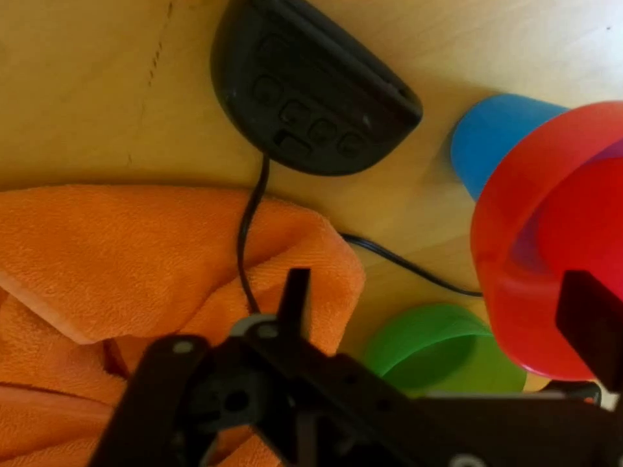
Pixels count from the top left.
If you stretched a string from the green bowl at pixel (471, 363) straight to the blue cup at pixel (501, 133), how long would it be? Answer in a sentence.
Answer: The green bowl at pixel (471, 363) and the blue cup at pixel (501, 133) sit about 21.7 centimeters from each other.
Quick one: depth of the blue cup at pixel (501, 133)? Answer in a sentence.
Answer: Seen from the camera, the blue cup at pixel (501, 133) lies at a depth of 22.4 centimeters.
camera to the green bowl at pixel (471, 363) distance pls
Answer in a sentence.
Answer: From the viewpoint of this photo, the green bowl at pixel (471, 363) is 37.3 centimeters away.
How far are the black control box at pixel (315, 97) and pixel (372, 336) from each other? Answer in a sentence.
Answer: The distance of the black control box at pixel (315, 97) from pixel (372, 336) is about 19.6 centimeters.
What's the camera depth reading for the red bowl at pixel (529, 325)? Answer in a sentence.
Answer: Relative to the camera, the red bowl at pixel (529, 325) sits at a depth of 19.5 centimeters.
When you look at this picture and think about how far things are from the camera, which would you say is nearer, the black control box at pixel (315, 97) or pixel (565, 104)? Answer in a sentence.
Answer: Of the two, the black control box at pixel (315, 97) and pixel (565, 104), the one nearest the camera is the black control box at pixel (315, 97).
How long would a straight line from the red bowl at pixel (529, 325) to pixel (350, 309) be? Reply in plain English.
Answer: Straight-line distance, the red bowl at pixel (529, 325) to pixel (350, 309): 10.2 centimeters.
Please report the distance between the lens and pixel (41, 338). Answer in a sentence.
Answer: The depth of pixel (41, 338) is 23.2 centimeters.
